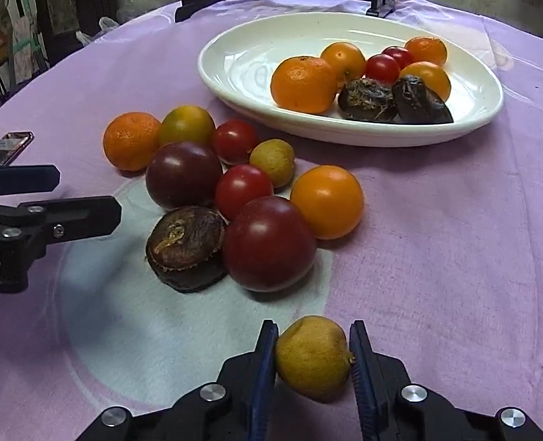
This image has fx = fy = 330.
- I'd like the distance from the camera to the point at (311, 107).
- About 8.1 in from the camera.
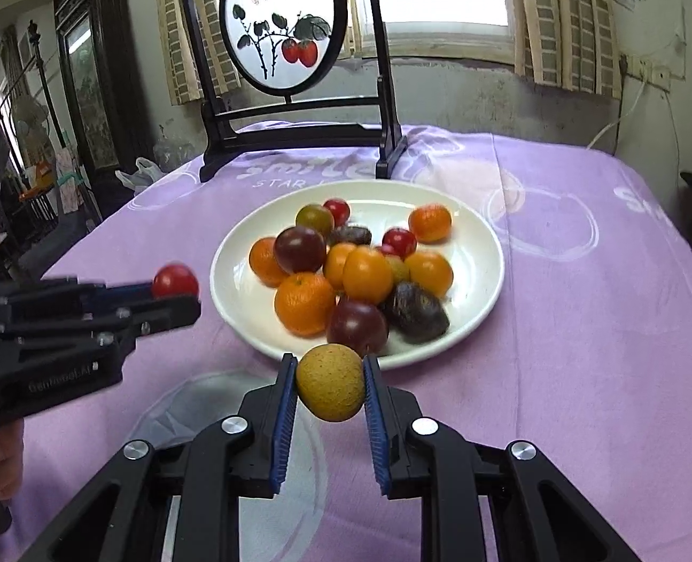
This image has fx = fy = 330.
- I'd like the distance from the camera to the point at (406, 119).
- About 40.1 in from the camera.
